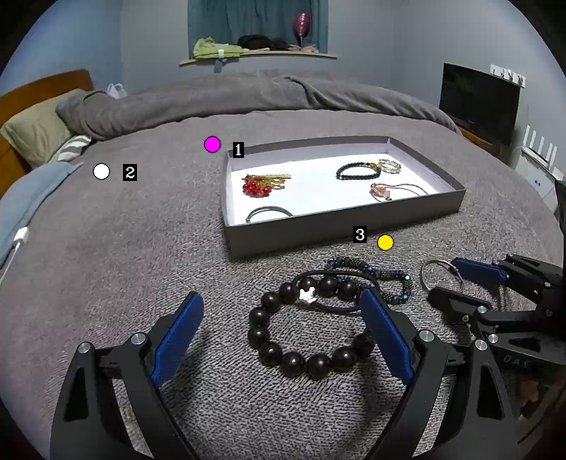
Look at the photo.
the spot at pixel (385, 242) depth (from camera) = 19.0 cm.
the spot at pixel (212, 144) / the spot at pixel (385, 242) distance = 39.6 cm.
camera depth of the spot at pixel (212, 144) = 42.3 cm.
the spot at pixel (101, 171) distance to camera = 38.4 cm.
